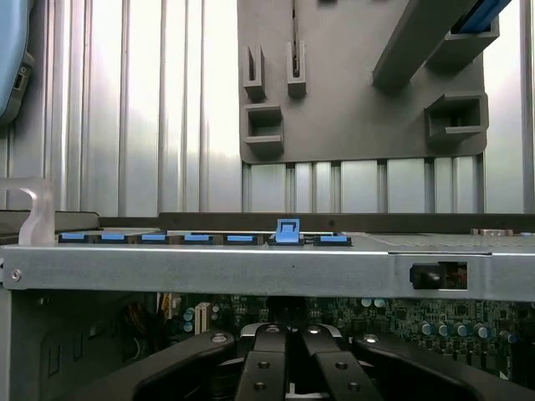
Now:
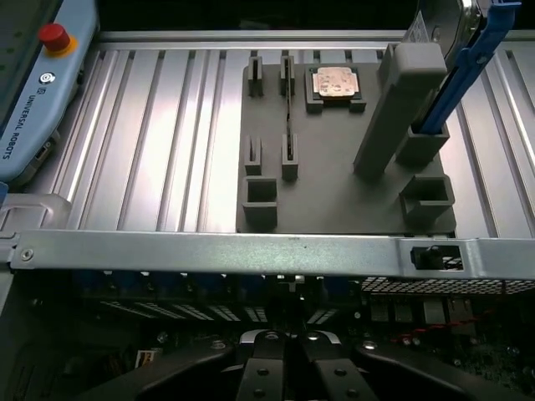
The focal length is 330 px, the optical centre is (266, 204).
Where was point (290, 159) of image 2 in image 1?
[296, 75]
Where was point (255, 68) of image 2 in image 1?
out of view
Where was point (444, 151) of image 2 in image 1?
[490, 46]
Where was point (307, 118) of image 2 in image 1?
[318, 10]
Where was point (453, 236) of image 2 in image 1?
[480, 161]
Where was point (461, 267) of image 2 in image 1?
[464, 286]
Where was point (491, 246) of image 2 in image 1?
[506, 264]
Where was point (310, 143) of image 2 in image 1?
[322, 45]
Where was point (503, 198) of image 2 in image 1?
out of view
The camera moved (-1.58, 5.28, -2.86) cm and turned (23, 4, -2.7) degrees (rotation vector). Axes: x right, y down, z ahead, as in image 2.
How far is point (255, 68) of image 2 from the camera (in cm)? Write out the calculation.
Match in image 1: out of view, so can't triangulate
Depth by eye: about 38.3 cm
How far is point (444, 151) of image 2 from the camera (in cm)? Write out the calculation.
Match in image 1: (490, 46)
Lens distortion: small
With the camera's turn undone = (490, 46) rotated by (-23, -4, 2.7) degrees = (443, 201)
Shift in y = 201 - 151 = 50 px
Pixels from centre = 201 - 204 = -3 px
Depth = (focal length * move down - pixels from centre * move ahead) / shift = (330 * 5.28 - (-3) * (-2.86)) / 50 = (1742.4 - 8.58) / 50 = 1733.82 / 50 = 34.7 cm
